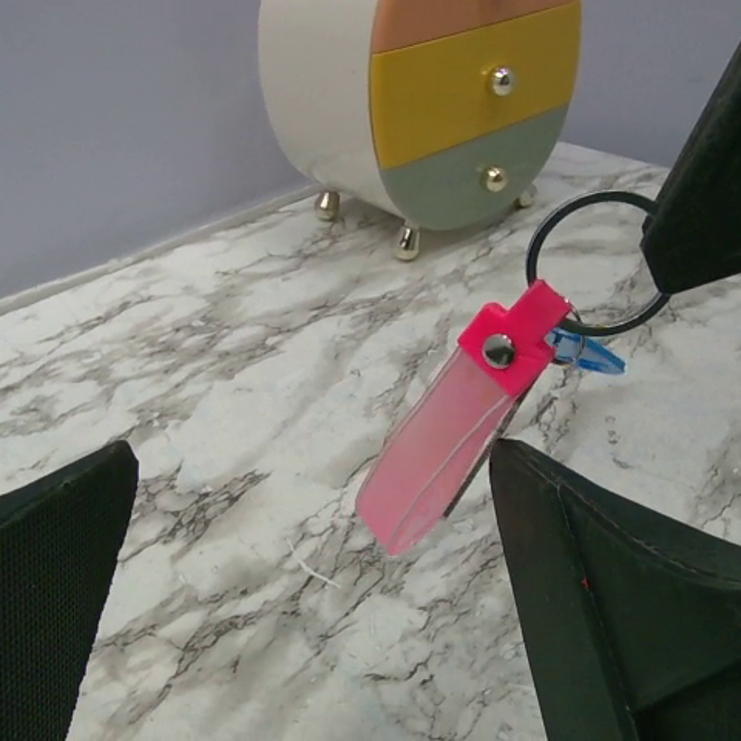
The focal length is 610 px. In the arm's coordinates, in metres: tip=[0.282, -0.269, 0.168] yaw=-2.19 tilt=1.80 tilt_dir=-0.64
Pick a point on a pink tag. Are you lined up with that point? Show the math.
Pink tag: pixel (434, 451)
Spot straight below the gripper: (362, 733)
Gap right in the image ≈ 0.029 m
Gap up in the image ≈ -0.004 m
Image right, in the arm's axes = (cos(yaw), sin(yaw)) = (cos(-2.19), sin(-2.19)) = (-0.580, -0.814)
Image up, in the arm's axes = (-sin(yaw), cos(yaw)) = (0.814, -0.580)
Move = gap right × image right + gap up × image up = 0.029 × (-0.580, -0.814) + (-0.004) × (0.814, -0.580) = (-0.020, -0.021) m
New position = tip + move = (0.282, -0.269) + (-0.020, -0.021) = (0.262, -0.290) m
Distance to move = √((-0.020)² + (-0.021)²) = 0.029 m
Lined up (within 0.02 m)? 0.029 ≥ 0.02, so no
